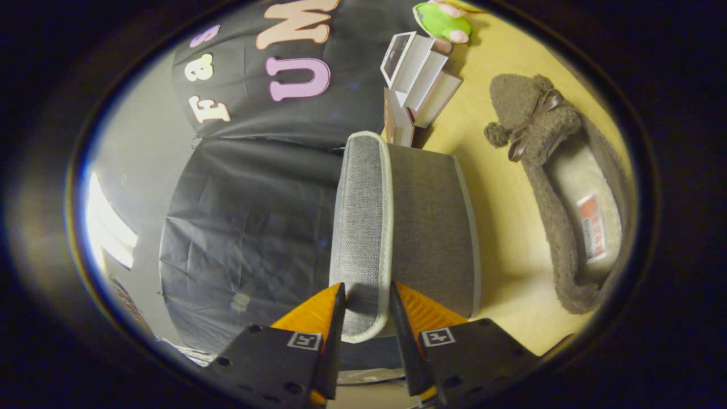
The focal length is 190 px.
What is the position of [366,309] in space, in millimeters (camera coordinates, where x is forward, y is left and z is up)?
(129, 1, -89)

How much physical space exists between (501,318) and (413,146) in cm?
44.7

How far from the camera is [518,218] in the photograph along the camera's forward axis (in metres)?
0.166

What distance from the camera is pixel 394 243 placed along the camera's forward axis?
174mm

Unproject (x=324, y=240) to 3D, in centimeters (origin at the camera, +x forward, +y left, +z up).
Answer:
(87.0, 20.8, -15.6)

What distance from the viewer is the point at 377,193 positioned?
0.164 m

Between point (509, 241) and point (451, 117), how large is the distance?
0.867ft

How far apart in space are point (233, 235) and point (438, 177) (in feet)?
3.344

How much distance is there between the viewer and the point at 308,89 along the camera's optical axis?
2.151 ft

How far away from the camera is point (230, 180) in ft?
2.961

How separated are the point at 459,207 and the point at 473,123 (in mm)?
161

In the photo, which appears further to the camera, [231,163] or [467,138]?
[231,163]

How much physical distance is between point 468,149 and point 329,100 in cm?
76.6

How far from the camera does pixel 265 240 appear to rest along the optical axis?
83.2 cm

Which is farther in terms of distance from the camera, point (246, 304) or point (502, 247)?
point (246, 304)

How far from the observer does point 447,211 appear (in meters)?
0.211

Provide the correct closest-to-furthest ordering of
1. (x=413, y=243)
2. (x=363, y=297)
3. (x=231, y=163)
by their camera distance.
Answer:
1. (x=363, y=297)
2. (x=413, y=243)
3. (x=231, y=163)

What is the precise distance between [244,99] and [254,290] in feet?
3.764

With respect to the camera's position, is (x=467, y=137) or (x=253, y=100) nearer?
(x=467, y=137)

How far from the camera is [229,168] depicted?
3.032ft

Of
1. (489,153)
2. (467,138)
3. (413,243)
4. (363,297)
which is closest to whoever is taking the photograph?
(363,297)

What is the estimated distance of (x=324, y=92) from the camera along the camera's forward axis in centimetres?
68.3

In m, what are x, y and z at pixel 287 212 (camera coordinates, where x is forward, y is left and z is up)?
(0.896, 0.411, -0.003)
